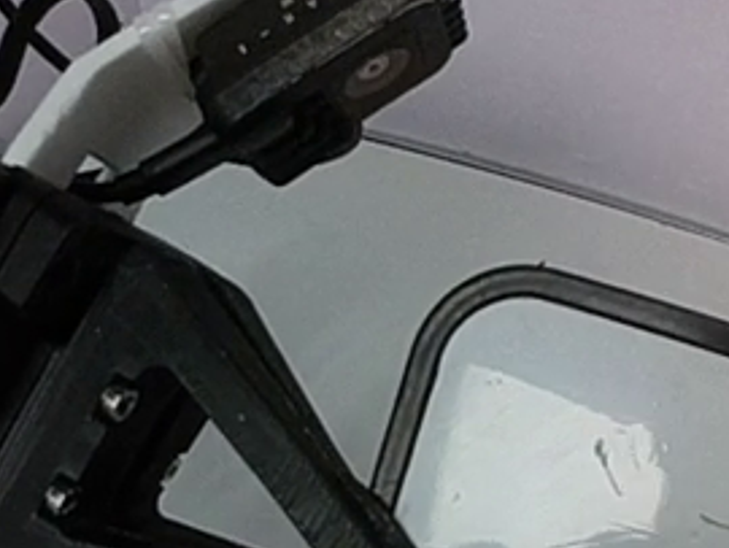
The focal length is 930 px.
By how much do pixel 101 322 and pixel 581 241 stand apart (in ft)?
1.42

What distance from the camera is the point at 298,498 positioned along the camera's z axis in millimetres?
156

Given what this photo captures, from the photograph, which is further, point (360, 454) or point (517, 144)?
point (517, 144)

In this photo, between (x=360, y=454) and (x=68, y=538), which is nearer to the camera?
(x=68, y=538)

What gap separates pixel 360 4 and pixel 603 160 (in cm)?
48.9

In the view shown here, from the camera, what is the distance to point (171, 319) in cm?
15.3

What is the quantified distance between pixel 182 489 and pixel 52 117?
240 millimetres

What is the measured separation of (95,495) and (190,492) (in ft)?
0.69

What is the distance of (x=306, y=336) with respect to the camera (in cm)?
47.3

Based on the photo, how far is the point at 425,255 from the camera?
1.761 ft

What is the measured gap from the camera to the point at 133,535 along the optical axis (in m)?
0.17

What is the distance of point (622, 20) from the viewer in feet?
1.87

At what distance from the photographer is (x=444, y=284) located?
1.670 ft

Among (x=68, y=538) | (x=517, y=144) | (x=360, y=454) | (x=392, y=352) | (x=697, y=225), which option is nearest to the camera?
(x=68, y=538)

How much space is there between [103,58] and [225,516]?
240mm

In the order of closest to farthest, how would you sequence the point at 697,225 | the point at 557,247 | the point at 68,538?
1. the point at 68,538
2. the point at 557,247
3. the point at 697,225

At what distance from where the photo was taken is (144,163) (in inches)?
7.25

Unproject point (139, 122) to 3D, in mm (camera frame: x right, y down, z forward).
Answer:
(-43, -30, 175)

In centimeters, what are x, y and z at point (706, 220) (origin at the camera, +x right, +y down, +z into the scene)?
(22.9, -4.0, 59.9)

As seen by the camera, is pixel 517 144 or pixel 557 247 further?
pixel 517 144

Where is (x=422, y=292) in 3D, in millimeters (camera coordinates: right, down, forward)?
(31, 10, 504)

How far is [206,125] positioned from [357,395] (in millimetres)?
272

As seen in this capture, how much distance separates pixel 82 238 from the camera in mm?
144
